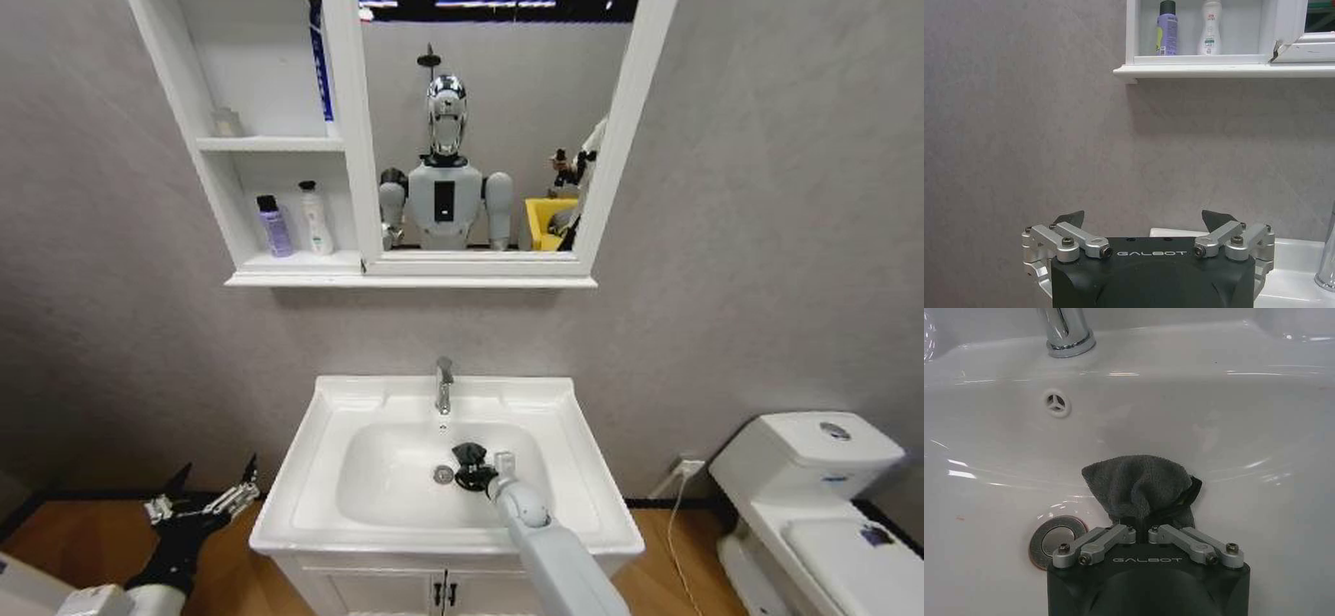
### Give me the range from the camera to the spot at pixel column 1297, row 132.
~57 cm.

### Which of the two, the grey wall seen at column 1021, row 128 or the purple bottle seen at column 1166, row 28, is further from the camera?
The grey wall.

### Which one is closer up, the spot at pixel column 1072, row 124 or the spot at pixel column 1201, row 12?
The spot at pixel column 1201, row 12.

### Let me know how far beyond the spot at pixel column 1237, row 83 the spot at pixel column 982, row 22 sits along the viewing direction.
~9 cm.

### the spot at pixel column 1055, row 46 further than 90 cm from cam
No.

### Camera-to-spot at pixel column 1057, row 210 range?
~72 cm.

